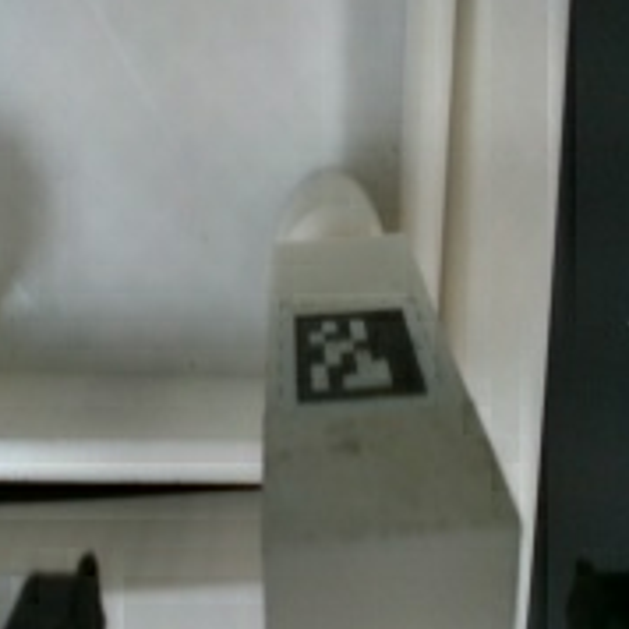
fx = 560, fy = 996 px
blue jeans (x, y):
blue jeans not visible
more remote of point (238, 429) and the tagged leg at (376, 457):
point (238, 429)
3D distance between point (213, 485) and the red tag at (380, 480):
not in view
